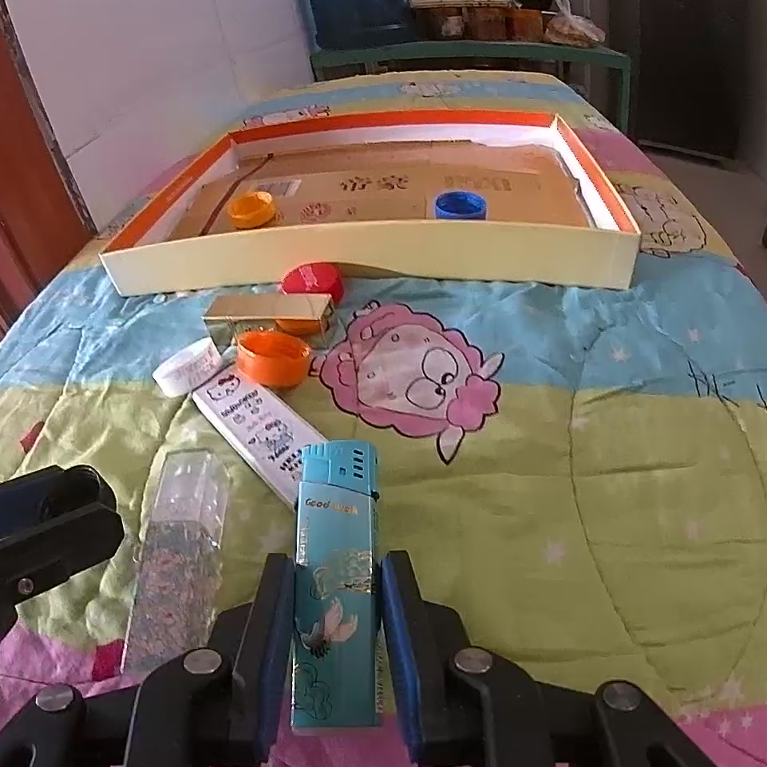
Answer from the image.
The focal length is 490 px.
[request] is the orange cap seen at (275, 360) narrow enough for a gripper opening of 5 centimetres? Yes or no?
[reply] yes
[request] In terms of distance from the camera, is the teal lighter closer or farther than the orange cap seen at (275, 360)?
[reply] closer
[request] In the photo, compared with the orange cap seen at (275, 360), is the teal lighter down or up?
[reply] down
